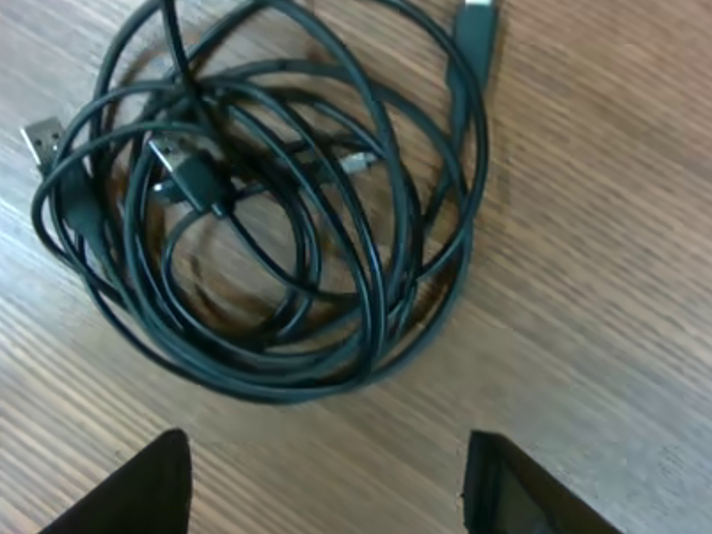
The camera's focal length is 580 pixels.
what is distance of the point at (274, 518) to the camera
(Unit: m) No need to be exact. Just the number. 0.23
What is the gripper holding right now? Nothing
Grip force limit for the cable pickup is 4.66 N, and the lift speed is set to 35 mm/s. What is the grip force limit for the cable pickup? 4.66 N
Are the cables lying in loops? Yes, the cables are lying in loose, tangled loops.
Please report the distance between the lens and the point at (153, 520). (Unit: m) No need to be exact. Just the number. 0.08
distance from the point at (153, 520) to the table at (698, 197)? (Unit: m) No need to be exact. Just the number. 0.16
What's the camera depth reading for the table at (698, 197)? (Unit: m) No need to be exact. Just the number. 0.17
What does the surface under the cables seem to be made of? It seems to be made of wood or a wood-look material.
